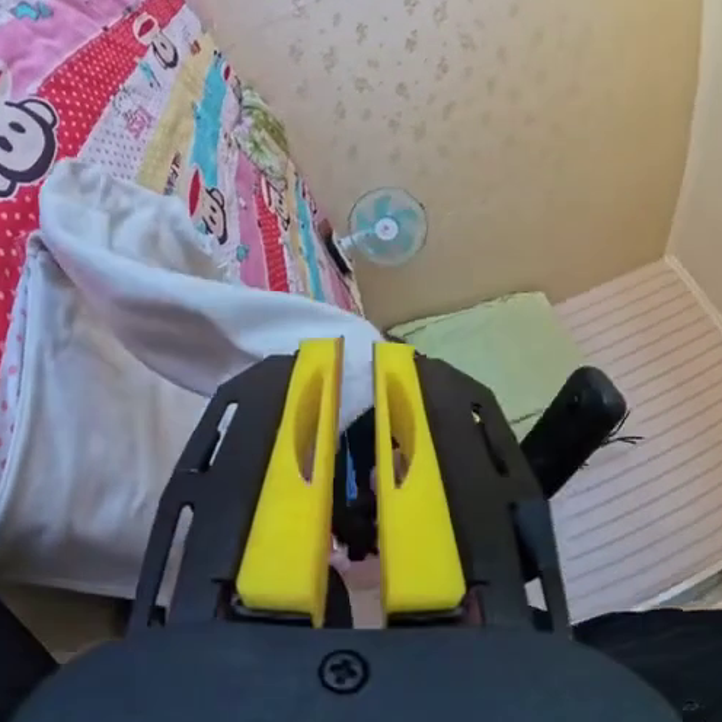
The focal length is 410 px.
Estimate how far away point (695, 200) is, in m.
2.09
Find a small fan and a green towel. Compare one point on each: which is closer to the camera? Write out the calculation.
Small fan: pixel (387, 223), depth ≈ 180.9 cm
Green towel: pixel (518, 350), depth ≈ 254.4 cm
Comparison: 180.9 < 254.4
Closer to the camera: small fan
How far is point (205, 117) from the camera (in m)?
0.97
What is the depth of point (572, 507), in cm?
226.6
